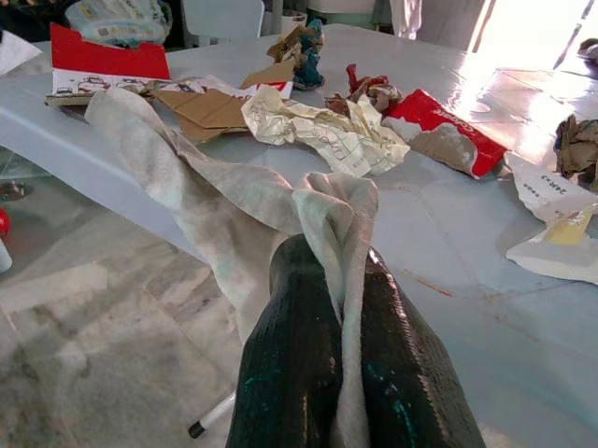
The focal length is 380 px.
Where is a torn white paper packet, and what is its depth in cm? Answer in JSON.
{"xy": [356, 145], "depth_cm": 26.9}
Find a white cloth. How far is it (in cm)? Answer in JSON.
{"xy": [193, 189], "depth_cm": 13.2}
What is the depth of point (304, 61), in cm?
42.1
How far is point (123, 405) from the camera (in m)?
0.843
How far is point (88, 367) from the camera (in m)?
0.898
